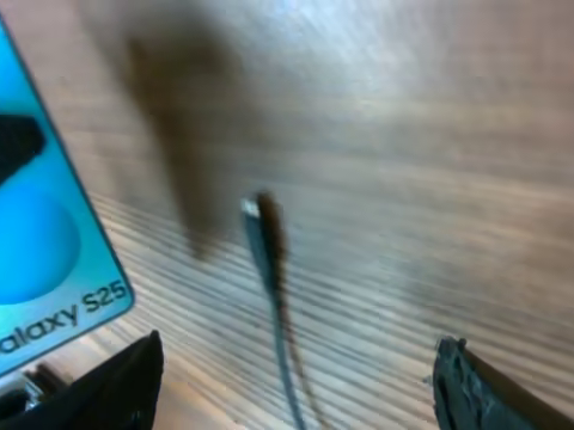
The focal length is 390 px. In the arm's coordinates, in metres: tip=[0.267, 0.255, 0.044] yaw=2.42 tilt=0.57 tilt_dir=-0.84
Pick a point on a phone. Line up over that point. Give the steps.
Phone: pixel (24, 284)
Where the gripper would land: (379, 268)
Offset right in the picture ≈ -0.131 m
Offset up in the picture ≈ -0.019 m
Picture right, in the arm's axes = (cos(yaw), sin(yaw)) = (cos(2.42), sin(2.42)) = (-0.751, 0.661)
Picture up, in the arm's axes = (-sin(yaw), cos(yaw)) = (-0.661, -0.751)
Move = offset right × picture right + offset up × picture up = -0.131 × (-0.751, 0.661) + (-0.019) × (-0.661, -0.751) = (0.111, -0.072) m
Target = tip + move = (0.267, 0.255) + (0.111, -0.072) = (0.378, 0.183) m
Distance to move = √(0.111² + (-0.072)²) = 0.132 m
Lined up before moving (within 0.02 m)? 0.132 ≥ 0.02, so no
